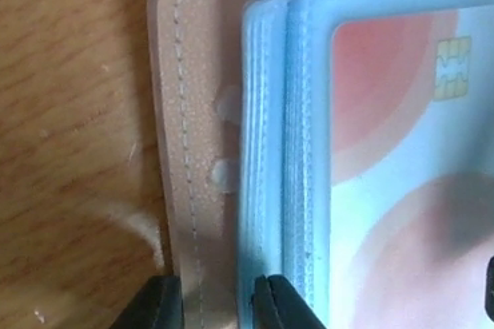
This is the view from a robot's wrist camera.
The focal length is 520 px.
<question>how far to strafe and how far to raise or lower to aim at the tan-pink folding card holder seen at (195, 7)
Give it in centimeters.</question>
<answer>0.3 to the left, 5.2 up</answer>
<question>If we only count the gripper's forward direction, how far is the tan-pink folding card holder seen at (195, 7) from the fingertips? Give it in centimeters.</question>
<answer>1.1</answer>
